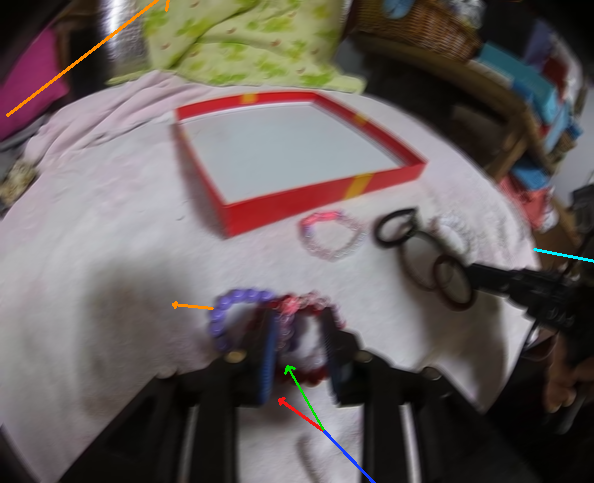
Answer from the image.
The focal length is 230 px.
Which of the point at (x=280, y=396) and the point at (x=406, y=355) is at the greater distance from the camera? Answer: point at (x=406, y=355)
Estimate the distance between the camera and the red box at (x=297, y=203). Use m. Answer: 0.180
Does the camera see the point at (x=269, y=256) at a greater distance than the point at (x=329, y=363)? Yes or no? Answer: yes
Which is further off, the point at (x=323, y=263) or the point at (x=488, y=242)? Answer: point at (x=488, y=242)
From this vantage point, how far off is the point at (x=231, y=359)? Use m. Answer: 0.075
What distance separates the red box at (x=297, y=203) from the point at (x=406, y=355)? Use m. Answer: 0.142
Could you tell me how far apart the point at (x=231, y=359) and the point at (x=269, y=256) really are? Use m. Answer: 0.098
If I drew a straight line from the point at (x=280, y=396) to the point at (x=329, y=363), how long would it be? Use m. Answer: 0.054
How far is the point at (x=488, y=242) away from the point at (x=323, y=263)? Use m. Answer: 0.244
